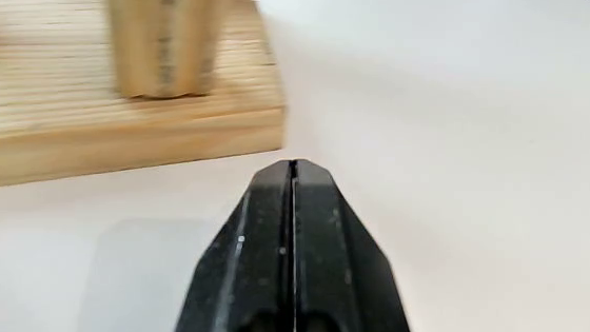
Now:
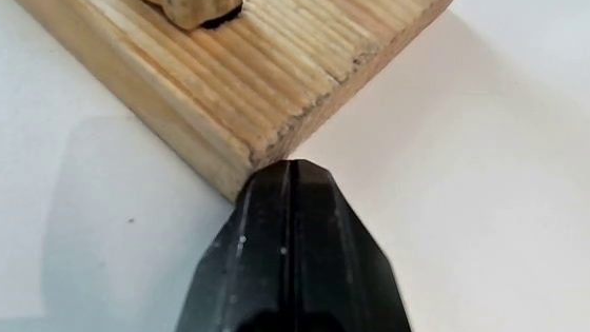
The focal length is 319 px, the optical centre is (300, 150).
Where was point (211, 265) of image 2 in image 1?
on the gripper
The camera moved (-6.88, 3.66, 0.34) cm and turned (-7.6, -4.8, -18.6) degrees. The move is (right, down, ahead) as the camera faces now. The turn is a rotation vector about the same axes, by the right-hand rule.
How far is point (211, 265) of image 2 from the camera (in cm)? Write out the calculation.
Match in image 1: it moves with the camera, so can't triangulate
Depth ≈ 6.3 cm
